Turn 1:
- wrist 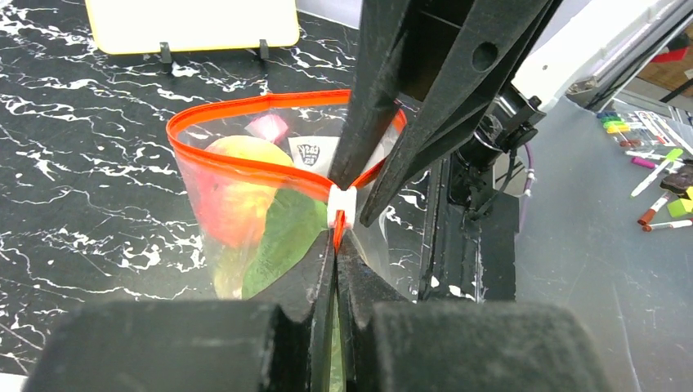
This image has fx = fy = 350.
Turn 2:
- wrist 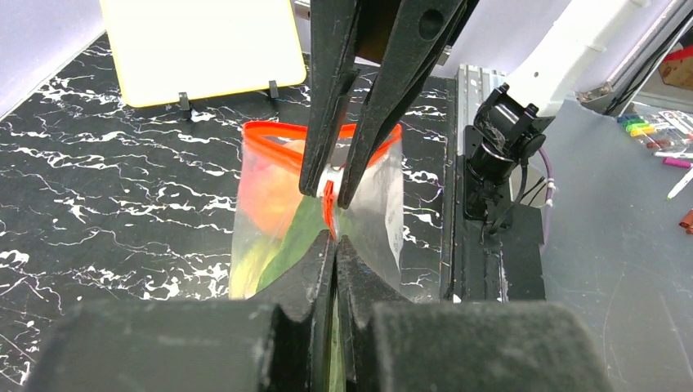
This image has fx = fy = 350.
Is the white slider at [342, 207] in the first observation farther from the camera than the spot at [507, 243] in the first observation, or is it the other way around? The spot at [507, 243] in the first observation
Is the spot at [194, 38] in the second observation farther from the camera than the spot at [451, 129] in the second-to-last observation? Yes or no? Yes
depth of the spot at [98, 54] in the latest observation 26.4 in
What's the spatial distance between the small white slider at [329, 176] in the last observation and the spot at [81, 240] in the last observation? 17.3 in
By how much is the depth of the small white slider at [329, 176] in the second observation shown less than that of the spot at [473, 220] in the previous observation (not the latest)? 14.1 in
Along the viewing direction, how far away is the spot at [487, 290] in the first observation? 18.1 in
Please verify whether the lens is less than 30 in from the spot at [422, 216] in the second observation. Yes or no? Yes
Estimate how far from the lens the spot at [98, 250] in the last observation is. 17.1 in
